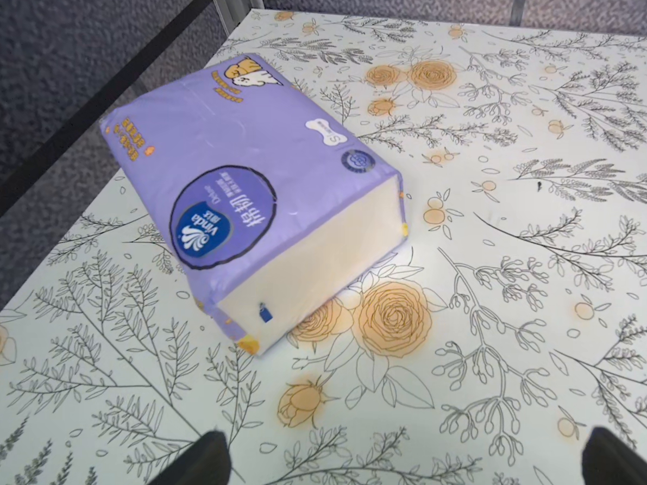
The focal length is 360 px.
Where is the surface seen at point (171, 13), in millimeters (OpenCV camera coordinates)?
(-132, -194, 365)

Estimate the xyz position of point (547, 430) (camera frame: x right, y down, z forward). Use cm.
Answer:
(9.5, 7.5, 14.0)

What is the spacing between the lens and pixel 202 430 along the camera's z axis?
0.175 meters

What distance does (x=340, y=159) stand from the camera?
16.5 cm

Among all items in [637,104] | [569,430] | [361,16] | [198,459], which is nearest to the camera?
[198,459]

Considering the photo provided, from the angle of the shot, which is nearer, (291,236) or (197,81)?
(291,236)

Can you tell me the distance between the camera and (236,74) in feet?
0.706

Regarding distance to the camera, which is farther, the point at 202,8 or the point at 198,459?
the point at 202,8

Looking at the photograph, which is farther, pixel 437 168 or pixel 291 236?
pixel 437 168

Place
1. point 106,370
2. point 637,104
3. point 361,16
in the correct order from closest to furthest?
point 106,370 → point 637,104 → point 361,16

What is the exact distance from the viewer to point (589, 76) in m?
0.254

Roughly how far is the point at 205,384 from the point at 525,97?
0.273 meters

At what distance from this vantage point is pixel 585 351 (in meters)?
0.152

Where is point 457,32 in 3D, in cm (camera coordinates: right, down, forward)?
(12.4, -18.2, 31.9)

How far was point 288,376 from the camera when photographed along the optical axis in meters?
0.179

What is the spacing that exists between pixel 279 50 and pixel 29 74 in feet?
0.566

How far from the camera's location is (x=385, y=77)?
297mm

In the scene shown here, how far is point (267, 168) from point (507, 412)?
14.5 cm

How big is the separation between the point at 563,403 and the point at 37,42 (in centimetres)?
36.8

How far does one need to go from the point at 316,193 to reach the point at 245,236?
32 millimetres

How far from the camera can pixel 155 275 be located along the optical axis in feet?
0.743

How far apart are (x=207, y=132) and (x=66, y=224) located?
7.32 inches

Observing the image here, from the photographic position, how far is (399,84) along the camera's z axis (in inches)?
11.37
